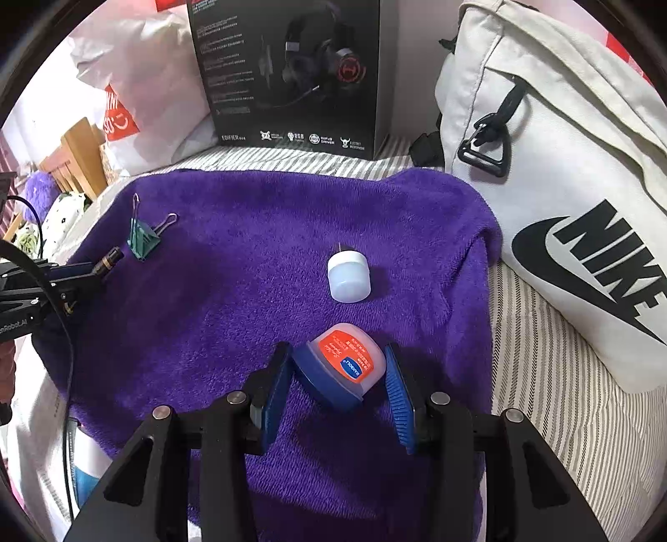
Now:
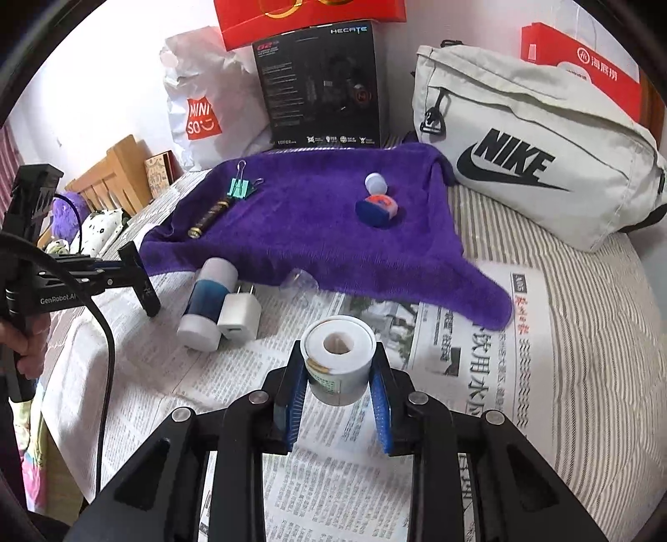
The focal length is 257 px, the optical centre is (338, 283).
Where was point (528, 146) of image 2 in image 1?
[651, 260]
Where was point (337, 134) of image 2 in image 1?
[304, 131]
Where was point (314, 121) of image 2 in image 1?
[271, 109]
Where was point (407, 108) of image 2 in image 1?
[424, 96]
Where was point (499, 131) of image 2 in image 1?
[616, 212]
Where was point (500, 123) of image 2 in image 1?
[620, 194]
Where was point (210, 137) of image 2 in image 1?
[127, 138]
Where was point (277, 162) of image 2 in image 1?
[196, 188]
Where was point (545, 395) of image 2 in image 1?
out of view
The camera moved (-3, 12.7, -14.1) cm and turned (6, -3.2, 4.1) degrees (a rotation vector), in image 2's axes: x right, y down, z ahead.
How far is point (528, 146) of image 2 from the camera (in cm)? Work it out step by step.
Match in image 1: (651, 260)
Lens distortion: too large to triangulate
Depth ≈ 19.0 cm
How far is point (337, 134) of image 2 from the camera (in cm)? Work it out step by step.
Match in image 1: (304, 131)
Lens distortion: too large to triangulate
Depth ≈ 39.8 cm
